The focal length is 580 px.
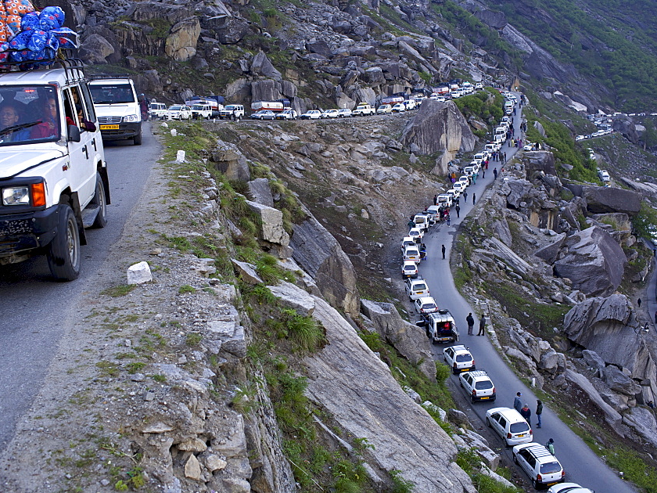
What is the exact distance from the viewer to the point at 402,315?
26.7 meters

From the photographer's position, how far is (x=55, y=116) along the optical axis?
26.4ft

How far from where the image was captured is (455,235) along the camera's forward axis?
38.6 meters

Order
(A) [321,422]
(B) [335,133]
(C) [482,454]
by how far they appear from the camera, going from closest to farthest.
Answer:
(A) [321,422]
(C) [482,454]
(B) [335,133]

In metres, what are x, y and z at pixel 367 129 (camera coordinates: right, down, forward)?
(3.57, -10.57, 51.97)

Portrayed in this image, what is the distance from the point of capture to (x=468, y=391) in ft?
70.4

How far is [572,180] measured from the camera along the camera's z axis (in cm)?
6145

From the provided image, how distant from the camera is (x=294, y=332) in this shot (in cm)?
907

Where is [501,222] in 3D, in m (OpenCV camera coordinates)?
(12.91, -1.78, 42.90)

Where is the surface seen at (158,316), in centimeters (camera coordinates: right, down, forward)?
(-198, 81, 670)

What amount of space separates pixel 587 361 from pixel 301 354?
82.4 ft

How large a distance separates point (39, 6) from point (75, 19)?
3455mm

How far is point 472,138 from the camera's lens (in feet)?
195

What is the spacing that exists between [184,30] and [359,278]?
3921 cm

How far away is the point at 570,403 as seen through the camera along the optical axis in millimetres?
24055

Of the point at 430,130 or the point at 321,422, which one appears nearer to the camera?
the point at 321,422

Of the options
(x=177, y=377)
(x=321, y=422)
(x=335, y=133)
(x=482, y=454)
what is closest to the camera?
(x=177, y=377)

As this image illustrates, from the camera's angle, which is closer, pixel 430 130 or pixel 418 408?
pixel 418 408

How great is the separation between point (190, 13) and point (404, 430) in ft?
196

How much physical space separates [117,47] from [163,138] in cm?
3767

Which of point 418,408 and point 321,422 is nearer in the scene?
point 321,422

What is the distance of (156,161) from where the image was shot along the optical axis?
17.2 meters

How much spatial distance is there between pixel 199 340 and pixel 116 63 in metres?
54.3
